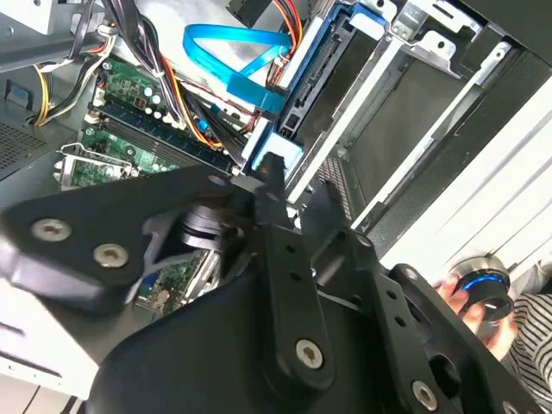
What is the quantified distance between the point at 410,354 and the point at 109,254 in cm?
6.7

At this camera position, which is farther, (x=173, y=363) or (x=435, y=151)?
(x=435, y=151)

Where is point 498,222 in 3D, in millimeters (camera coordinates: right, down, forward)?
(263, 20, 397)

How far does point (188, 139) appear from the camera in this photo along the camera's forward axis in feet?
1.082

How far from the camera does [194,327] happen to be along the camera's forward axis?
0.066 meters

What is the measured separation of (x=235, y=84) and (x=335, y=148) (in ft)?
0.643

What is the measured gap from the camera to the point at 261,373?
63 millimetres

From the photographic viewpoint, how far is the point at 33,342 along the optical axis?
65 mm

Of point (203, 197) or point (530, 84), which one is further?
point (530, 84)

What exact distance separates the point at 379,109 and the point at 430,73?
0.081 meters

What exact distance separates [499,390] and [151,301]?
0.408 meters

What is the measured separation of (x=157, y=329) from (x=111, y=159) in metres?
0.337

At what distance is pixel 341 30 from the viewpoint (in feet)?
0.548

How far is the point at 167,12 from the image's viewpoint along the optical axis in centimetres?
30.4

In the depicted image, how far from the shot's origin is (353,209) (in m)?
0.267

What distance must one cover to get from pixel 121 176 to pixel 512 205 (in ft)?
1.431

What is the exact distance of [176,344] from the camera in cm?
6.1

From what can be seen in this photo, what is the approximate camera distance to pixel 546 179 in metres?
0.366

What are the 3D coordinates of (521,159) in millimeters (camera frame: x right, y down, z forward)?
(261, -48, 357)

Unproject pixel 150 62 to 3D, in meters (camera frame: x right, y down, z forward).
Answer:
(-0.094, -0.108, 0.258)

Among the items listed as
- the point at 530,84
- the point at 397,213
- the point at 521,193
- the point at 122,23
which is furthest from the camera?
the point at 521,193

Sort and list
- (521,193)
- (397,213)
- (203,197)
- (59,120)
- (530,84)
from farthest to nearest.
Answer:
(521,193) > (59,120) > (397,213) > (530,84) > (203,197)

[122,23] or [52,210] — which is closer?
[52,210]
